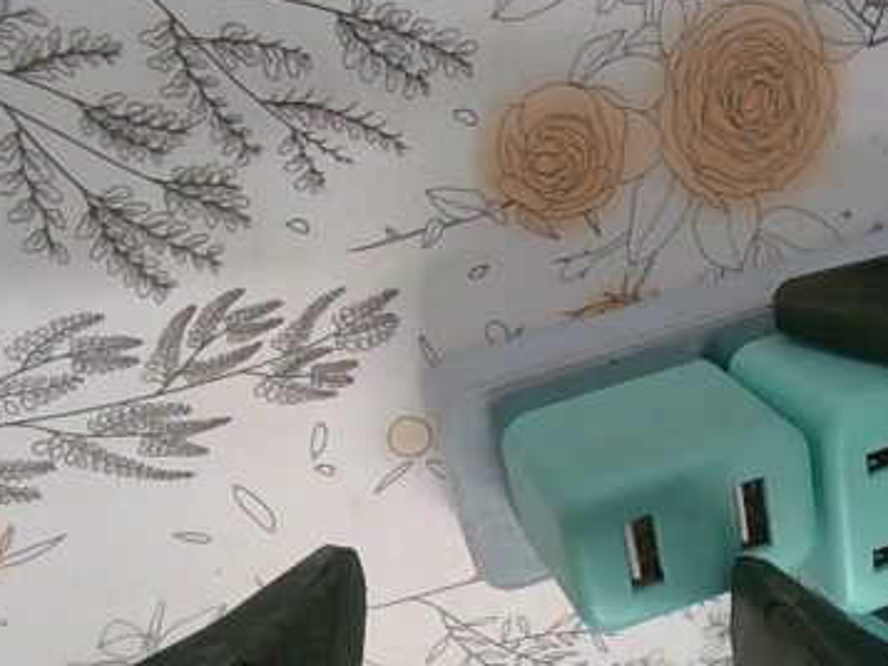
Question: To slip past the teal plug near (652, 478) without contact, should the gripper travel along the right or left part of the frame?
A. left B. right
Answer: A. left

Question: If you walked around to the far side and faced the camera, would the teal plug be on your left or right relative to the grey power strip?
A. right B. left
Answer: B. left

